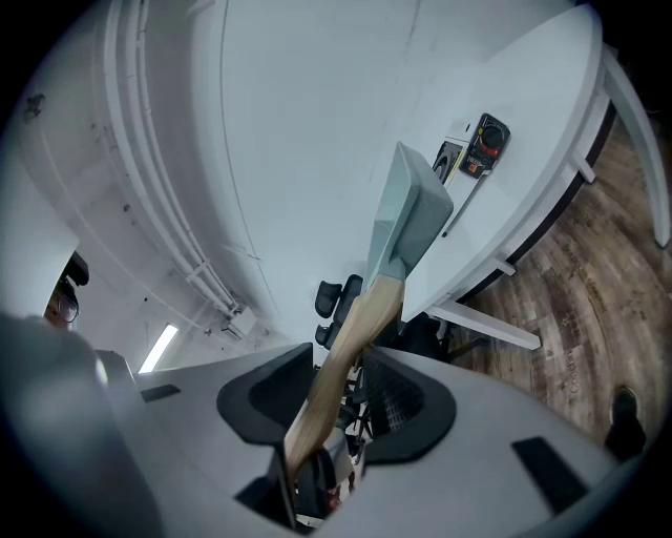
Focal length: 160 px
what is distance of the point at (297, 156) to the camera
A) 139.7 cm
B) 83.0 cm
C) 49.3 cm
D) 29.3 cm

B

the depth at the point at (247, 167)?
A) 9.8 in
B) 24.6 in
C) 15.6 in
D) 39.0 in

D

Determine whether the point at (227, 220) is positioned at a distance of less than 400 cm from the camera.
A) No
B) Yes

B

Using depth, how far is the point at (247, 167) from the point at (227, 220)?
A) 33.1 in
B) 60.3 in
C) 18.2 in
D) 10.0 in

A

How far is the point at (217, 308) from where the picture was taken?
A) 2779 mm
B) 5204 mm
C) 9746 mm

A

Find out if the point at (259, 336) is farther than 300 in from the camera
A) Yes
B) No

B

